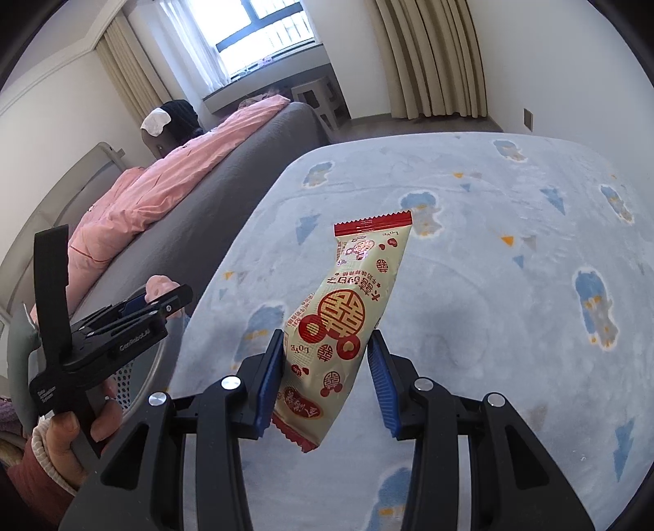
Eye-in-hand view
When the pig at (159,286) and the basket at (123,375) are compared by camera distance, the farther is the basket.
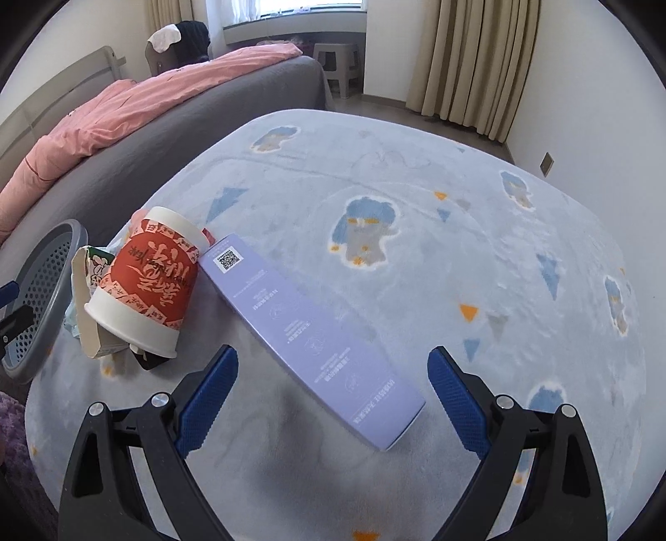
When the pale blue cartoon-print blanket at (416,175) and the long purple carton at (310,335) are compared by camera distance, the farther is the pale blue cartoon-print blanket.
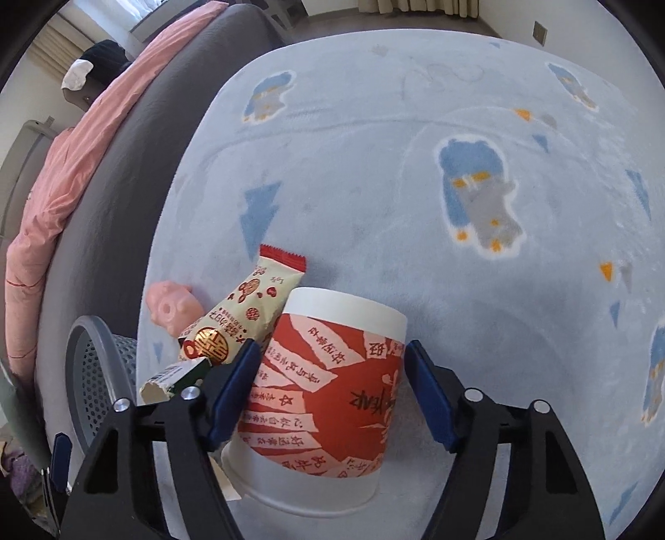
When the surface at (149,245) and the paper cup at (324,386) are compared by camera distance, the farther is the surface at (149,245).
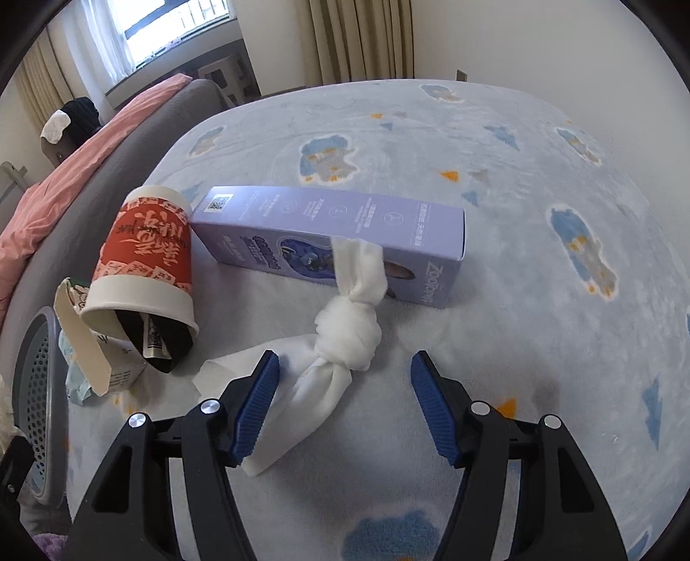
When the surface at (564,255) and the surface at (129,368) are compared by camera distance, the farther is the surface at (564,255).
